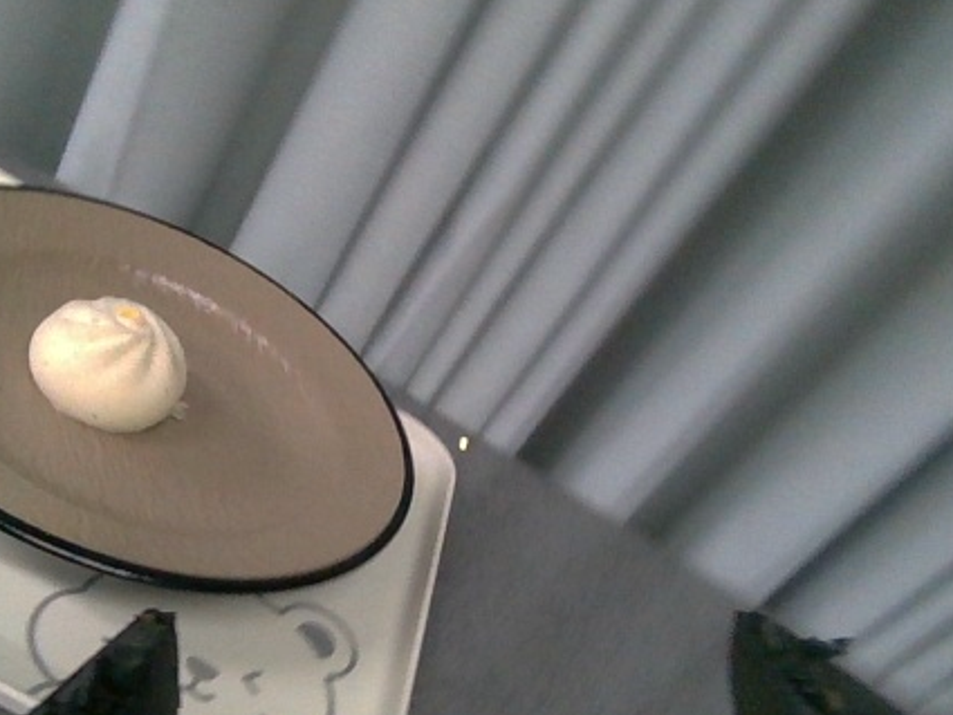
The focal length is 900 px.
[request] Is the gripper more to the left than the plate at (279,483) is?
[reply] No
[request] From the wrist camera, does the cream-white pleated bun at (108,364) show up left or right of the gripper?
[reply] left
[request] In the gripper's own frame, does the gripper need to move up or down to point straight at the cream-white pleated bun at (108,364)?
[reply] down
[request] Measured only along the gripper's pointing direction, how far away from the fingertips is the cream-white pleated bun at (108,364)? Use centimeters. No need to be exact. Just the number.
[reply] 22
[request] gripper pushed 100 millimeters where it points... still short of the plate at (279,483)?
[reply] Yes
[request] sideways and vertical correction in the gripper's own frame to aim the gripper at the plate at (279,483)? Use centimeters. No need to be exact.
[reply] left: 4, down: 13
